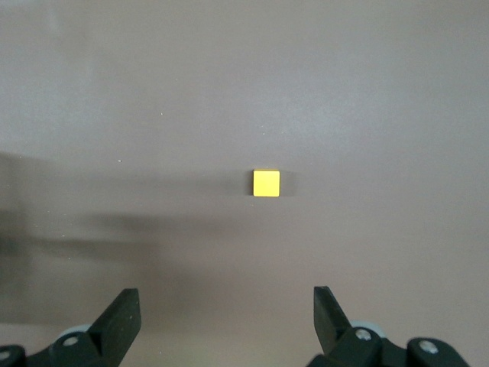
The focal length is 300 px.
left or right of the jaws: the block @ column 267, row 183
Answer: right
Measure how far the block @ column 267, row 183 sits above or below the gripper's centerline in the wrist view. [m] Count up as positive.
Answer: 0.013
How far forward is the block @ column 267, row 183, measured from the fingertips along where the gripper points (m)?
Answer: 0.417
